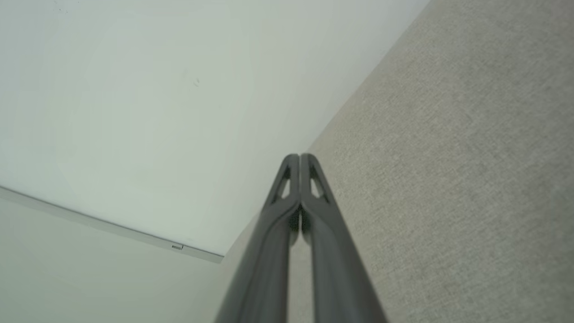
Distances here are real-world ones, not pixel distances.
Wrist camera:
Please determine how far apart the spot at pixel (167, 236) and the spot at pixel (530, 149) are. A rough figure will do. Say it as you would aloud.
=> One hundred seven centimetres.
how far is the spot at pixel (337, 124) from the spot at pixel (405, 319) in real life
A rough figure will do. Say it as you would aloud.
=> Twenty-nine centimetres.
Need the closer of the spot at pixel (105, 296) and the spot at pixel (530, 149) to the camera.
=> The spot at pixel (530, 149).
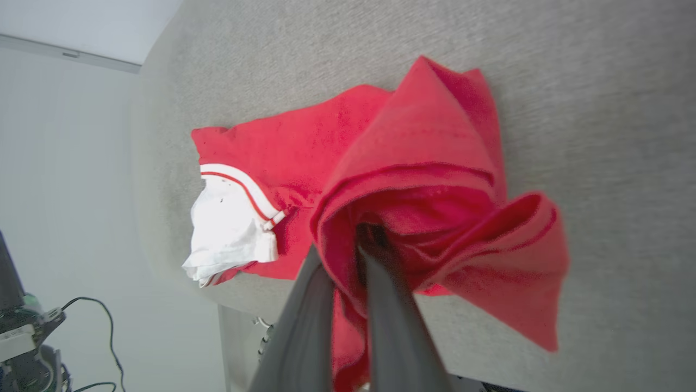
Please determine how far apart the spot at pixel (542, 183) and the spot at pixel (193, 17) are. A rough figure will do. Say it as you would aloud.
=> Fifty centimetres.
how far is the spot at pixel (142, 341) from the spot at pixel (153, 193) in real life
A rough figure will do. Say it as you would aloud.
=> Fifty-seven centimetres.
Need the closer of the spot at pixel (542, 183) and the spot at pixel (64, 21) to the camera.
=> The spot at pixel (542, 183).
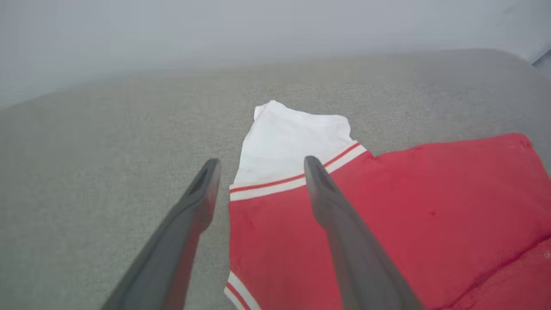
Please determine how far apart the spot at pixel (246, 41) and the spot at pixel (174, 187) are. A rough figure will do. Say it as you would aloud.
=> Thirty-eight centimetres.
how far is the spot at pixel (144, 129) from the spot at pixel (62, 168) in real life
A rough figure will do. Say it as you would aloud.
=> Ten centimetres.
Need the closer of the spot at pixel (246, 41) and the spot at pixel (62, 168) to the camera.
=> The spot at pixel (62, 168).
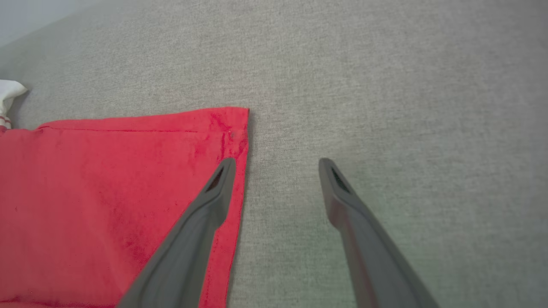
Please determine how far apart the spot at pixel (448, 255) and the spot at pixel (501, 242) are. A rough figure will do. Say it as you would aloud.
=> Three centimetres.
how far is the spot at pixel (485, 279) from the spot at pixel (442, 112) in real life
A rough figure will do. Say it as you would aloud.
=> Ten centimetres.
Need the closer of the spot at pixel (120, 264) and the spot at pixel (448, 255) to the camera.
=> The spot at pixel (448, 255).
